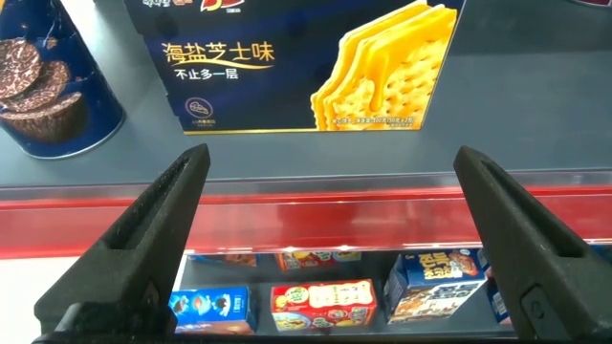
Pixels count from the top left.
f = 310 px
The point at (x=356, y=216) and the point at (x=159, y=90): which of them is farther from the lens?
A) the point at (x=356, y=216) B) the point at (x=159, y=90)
B
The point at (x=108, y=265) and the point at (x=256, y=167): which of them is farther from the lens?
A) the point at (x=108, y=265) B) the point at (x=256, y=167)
B
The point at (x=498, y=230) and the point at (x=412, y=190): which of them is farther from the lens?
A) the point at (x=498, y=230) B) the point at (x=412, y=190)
B
